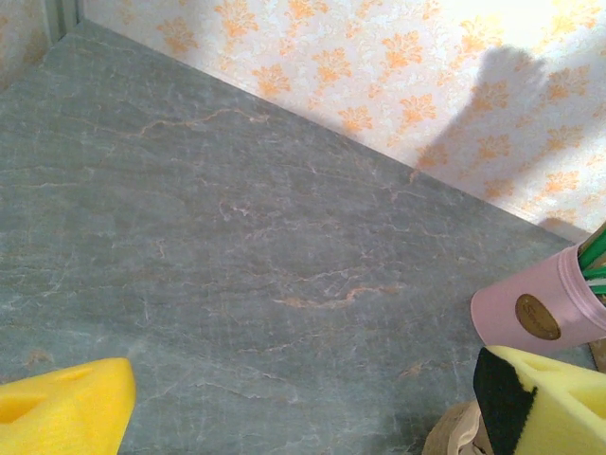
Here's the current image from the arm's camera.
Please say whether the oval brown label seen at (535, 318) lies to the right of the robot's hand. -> yes
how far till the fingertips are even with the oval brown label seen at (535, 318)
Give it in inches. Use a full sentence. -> The approach-axis offset between the TCP and the oval brown label seen at (535, 318) is 11.0 inches.
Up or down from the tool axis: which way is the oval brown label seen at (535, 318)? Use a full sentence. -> In the gripper frame, pointing straight at the oval brown label seen at (535, 318) requires the gripper to move down.
